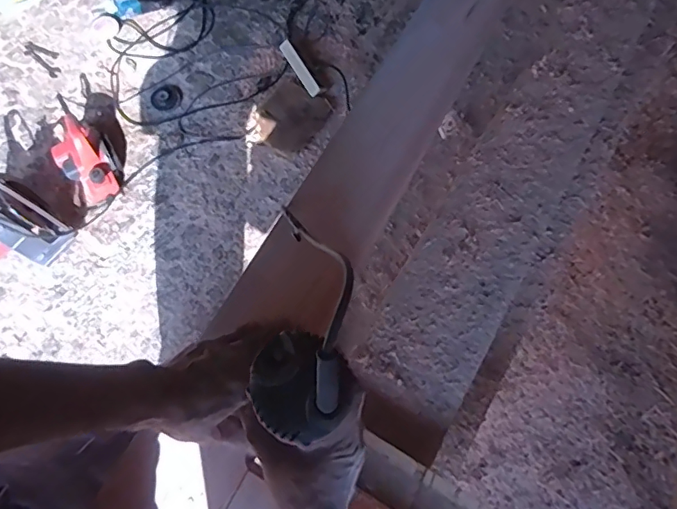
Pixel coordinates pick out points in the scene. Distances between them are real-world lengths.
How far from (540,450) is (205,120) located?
3.973 ft

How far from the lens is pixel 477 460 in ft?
3.964

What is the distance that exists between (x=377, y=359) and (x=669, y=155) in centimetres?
99.0

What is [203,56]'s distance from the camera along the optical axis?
5.235ft

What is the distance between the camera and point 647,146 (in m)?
1.246

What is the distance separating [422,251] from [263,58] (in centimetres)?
115.0

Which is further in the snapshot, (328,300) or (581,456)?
(581,456)

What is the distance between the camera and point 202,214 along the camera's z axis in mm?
1423

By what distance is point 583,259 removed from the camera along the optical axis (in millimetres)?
1210

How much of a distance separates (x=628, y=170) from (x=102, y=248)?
1.317 meters

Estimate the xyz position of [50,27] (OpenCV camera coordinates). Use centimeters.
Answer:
(-94.6, -74.3, 155.0)

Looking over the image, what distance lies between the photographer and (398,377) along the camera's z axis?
2.130 ft

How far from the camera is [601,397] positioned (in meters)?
1.136

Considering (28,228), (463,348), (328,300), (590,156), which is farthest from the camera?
(28,228)

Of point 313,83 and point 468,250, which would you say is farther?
point 313,83

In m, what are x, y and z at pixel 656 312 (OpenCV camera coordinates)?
(0.639, 0.109, 1.127)

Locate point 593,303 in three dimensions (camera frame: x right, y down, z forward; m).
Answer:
(0.540, 0.098, 1.175)

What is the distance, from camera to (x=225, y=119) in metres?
1.529

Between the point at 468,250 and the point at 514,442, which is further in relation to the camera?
the point at 514,442

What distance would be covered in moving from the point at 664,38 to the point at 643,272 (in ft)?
1.534

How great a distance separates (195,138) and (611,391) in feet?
4.005

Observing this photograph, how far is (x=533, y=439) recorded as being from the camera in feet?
3.824

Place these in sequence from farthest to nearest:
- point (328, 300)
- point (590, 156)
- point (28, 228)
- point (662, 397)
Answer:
point (28, 228)
point (662, 397)
point (590, 156)
point (328, 300)
